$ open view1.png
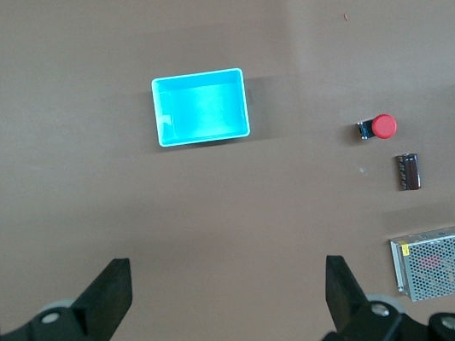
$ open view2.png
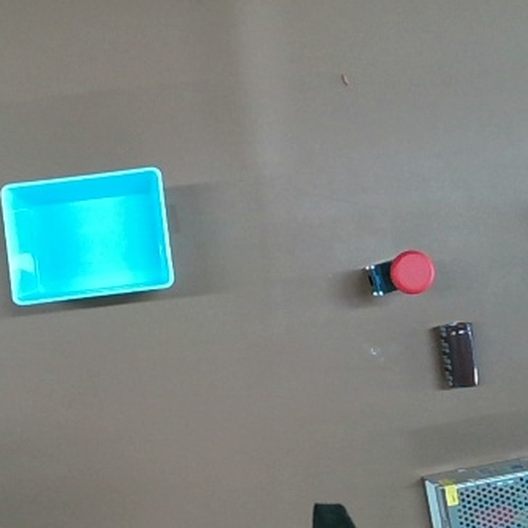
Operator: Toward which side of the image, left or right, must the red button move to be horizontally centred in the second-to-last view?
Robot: left
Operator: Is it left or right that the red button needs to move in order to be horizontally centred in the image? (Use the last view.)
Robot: left
